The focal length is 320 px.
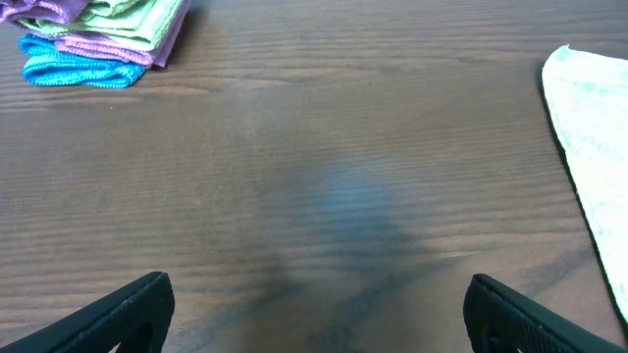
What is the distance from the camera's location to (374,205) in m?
0.219

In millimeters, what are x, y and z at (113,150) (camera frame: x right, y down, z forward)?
(-159, -21, 247)

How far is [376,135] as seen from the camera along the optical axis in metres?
0.254

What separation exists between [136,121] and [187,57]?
89 mm

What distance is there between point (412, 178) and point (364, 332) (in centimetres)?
11.0

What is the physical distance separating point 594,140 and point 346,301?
0.758ft

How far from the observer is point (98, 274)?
7.59 inches

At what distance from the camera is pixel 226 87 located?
0.288m

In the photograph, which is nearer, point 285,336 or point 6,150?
point 285,336

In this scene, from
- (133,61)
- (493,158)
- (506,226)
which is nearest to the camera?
(506,226)

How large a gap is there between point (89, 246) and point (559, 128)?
0.354 meters

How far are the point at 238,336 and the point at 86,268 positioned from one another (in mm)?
106

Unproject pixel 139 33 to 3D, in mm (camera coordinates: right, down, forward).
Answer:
(-144, -117, 258)

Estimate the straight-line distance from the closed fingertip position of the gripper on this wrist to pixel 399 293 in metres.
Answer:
0.109

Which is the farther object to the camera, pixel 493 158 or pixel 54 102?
pixel 54 102

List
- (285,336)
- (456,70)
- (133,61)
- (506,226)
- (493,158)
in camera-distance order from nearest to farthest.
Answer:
1. (285,336)
2. (506,226)
3. (493,158)
4. (133,61)
5. (456,70)

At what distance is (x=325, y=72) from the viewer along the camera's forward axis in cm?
29.9

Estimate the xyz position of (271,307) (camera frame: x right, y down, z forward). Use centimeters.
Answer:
(-2.6, 7.4, 18.2)

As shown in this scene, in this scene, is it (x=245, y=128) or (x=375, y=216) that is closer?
(x=375, y=216)

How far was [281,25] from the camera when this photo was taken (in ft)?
1.124

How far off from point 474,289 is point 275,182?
16.0 centimetres

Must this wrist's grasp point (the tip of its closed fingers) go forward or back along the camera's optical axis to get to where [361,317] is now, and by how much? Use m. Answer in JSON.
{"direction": "forward", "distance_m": 0.083}

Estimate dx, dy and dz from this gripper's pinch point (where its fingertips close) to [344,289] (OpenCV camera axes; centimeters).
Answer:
(1.8, 3.2, 9.2)

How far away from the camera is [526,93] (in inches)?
11.10

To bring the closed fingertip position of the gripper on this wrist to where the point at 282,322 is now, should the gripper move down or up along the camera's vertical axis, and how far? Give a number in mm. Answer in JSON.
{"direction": "down", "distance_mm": 47}

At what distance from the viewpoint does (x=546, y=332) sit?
0.063m

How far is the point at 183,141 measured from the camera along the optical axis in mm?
252
